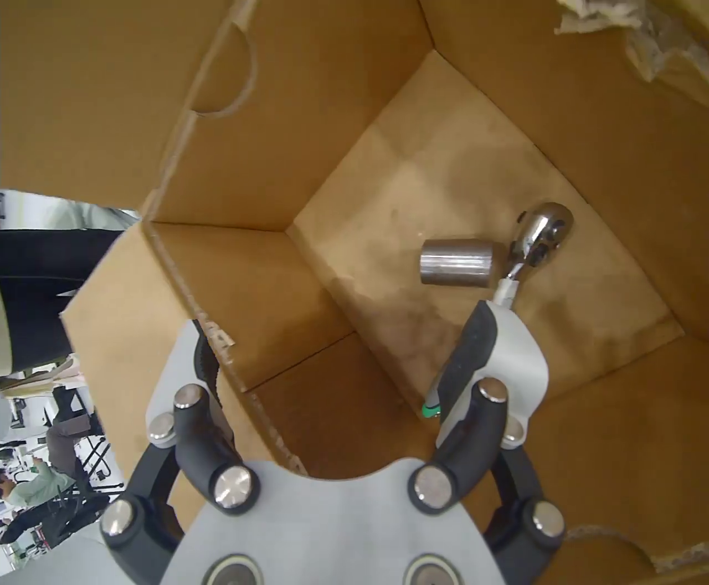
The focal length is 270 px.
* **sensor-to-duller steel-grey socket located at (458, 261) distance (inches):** 8.2
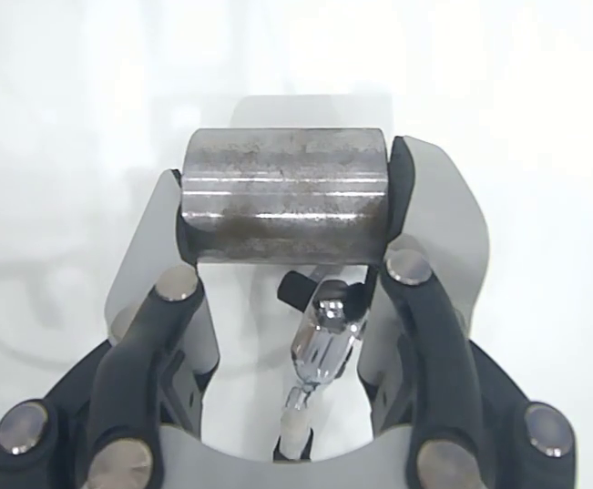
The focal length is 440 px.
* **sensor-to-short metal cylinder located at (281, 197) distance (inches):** 4.4
